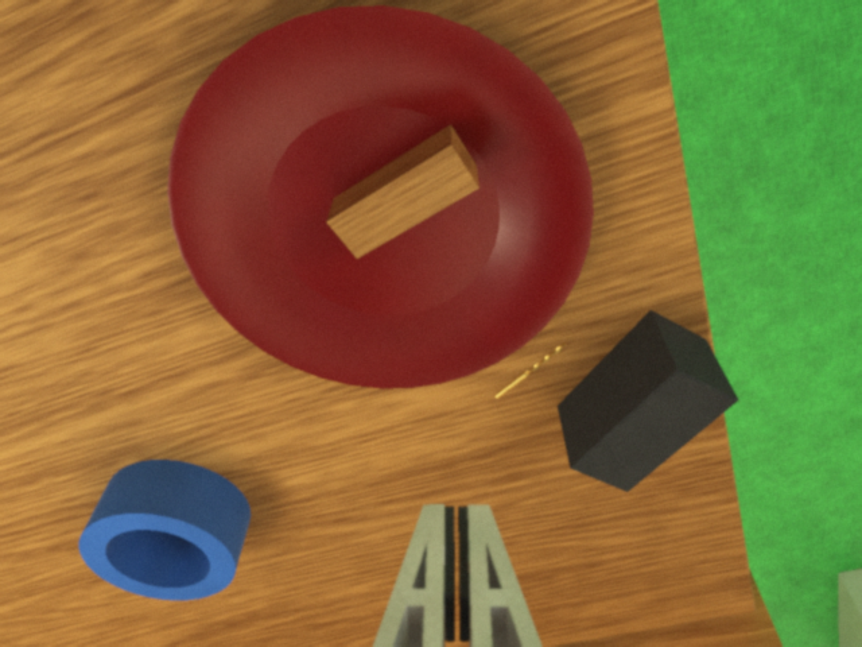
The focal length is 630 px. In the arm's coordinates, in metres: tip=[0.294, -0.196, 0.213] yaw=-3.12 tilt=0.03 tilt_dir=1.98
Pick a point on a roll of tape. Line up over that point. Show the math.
Roll of tape: at (170, 508)
Where the gripper would land: (446, 114)
Error right in the picture: about -0.199 m
Error up in the picture: about -0.261 m
Picture right, in the arm's axes = (cos(yaw), sin(yaw)) = (cos(-3.12), sin(-3.12)) = (-1.000, -0.022)
Picture up, in the arm's axes = (-sin(yaw), cos(yaw)) = (0.022, -1.000)
Move = error right * picture right + error up * picture up = -0.199 * (-1.000, -0.022) + (-0.261) * (0.022, -1.000) = (0.193, 0.265) m
New position = tip + move = (0.294, -0.196) + (0.193, 0.265) = (0.487, 0.069) m
Distance to move = sqrt(0.193^2 + 0.265^2) = 0.328 m
Lined up already (within 0.02 m)? 0.328 >= 0.02, so no
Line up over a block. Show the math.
Block: at (404, 193)
Where the gripper would land: (446, 114)
Error right in the picture: about -0.021 m
Error up in the picture: about -0.030 m
Picture right, in the arm's axes = (cos(yaw), sin(yaw)) = (cos(-3.12), sin(-3.12)) = (-1.000, -0.022)
Picture up, in the arm's axes = (-sin(yaw), cos(yaw)) = (0.022, -1.000)
Move = error right * picture right + error up * picture up = -0.021 * (-1.000, -0.022) + (-0.030) * (0.022, -1.000) = (0.020, 0.030) m
New position = tip + move = (0.294, -0.196) + (0.020, 0.030) = (0.314, -0.166) m
Distance to move = sqrt(0.020^2 + 0.030^2) = 0.036 m
Lined up already (within 0.02 m)? 0.036 >= 0.02, so no
